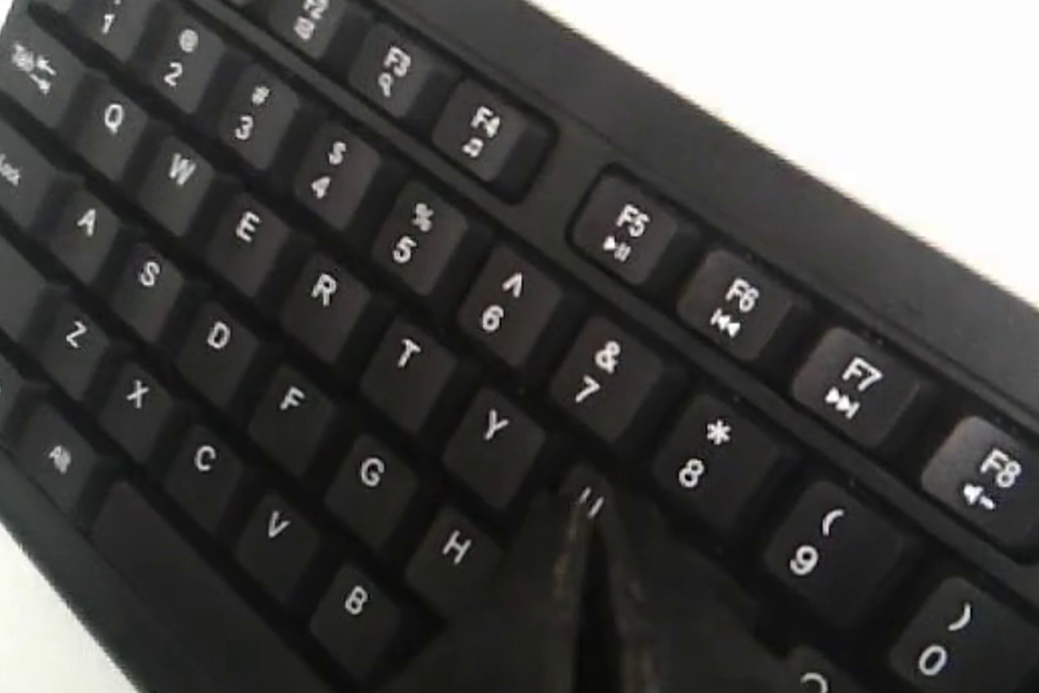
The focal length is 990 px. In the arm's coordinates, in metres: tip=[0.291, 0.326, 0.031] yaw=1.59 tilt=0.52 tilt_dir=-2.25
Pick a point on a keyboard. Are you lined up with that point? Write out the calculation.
Keyboard: at (332, 261)
Where the gripper would land: (653, 578)
Gap right in the image ≈ -0.057 m
Gap up in the image ≈ 0.045 m
Image right, in the arm's axes = (cos(yaw), sin(yaw)) = (cos(1.59), sin(1.59)) = (-0.019, 1.000)
Image up, in the arm's axes = (-sin(yaw), cos(yaw)) = (-1.000, -0.019)
Move = gap right × image right + gap up × image up = -0.057 × (-0.019, 1.000) + 0.045 × (-1.000, -0.019) = (-0.044, -0.058) m
Target = tip + move = (0.291, 0.326) + (-0.044, -0.058) = (0.247, 0.268) m
Distance to move = √((-0.044)² + (-0.058)²) = 0.073 m
Lined up (within 0.02 m)? 0.073 ≥ 0.02, so no
